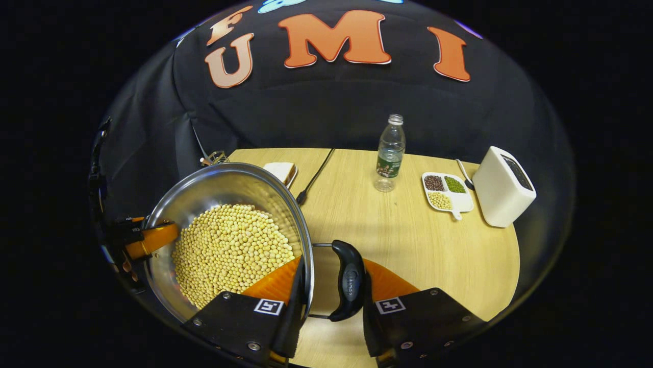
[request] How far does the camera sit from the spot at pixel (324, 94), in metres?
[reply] Somewhere near 0.475 m.
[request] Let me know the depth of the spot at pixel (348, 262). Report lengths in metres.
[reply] It's roughly 0.116 m from the lens.
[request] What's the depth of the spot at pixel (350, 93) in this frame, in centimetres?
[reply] Around 45.4 cm.
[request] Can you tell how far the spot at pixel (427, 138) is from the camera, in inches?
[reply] It's 20.3 in away.
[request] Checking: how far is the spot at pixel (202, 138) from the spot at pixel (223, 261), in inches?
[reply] The distance is about 37.0 in.
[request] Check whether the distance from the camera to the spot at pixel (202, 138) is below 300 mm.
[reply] No
